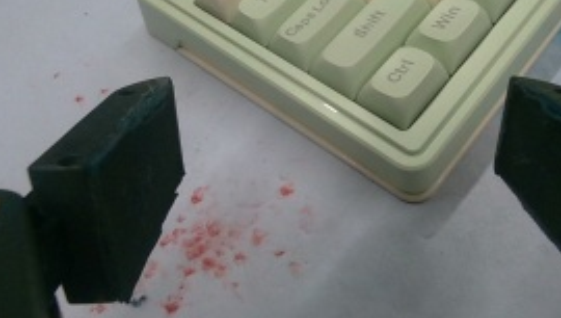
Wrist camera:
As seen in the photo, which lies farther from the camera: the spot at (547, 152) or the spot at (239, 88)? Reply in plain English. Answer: The farther one is the spot at (239, 88).
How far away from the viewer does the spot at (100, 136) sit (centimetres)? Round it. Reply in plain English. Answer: I'd estimate 8 centimetres.
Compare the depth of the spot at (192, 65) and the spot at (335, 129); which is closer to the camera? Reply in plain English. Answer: the spot at (335, 129)
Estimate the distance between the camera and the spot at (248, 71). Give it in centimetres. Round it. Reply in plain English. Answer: The depth is 16 centimetres.
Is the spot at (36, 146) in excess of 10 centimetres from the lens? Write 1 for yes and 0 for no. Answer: 1
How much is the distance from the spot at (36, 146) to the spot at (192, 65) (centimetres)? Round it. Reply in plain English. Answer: About 7 centimetres apart.
